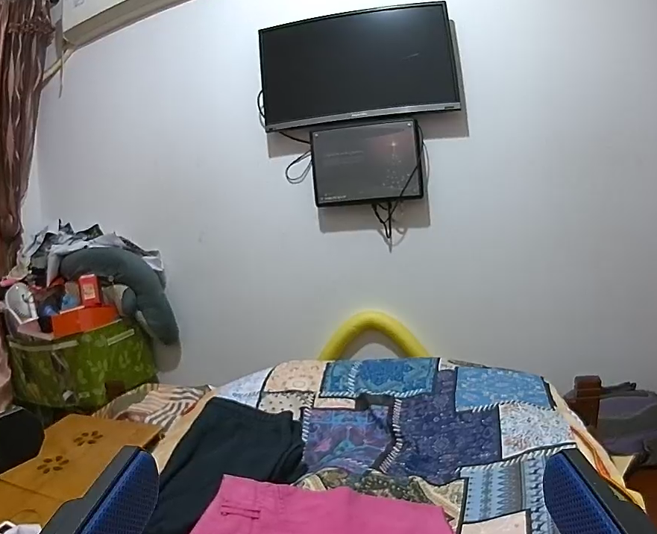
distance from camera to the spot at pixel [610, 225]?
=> Looks like 1.508 m.
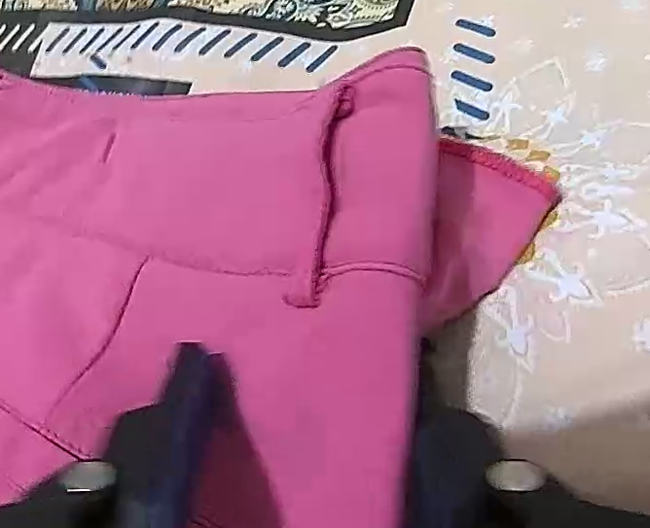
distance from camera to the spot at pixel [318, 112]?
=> Looks like 0.140 m.
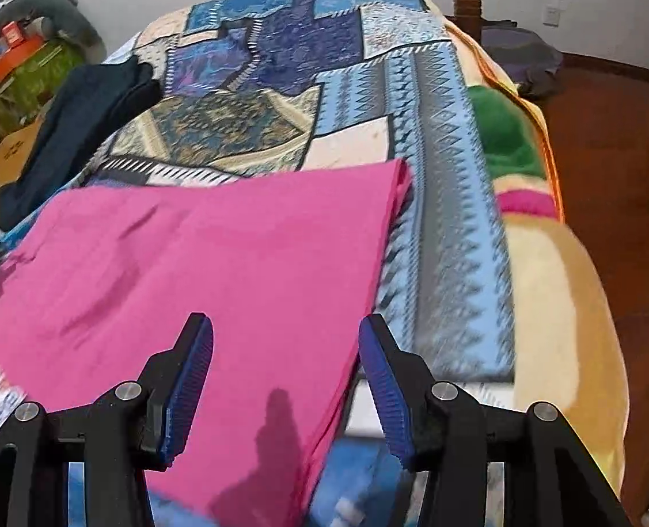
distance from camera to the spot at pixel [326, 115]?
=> Looks like 0.399 m.
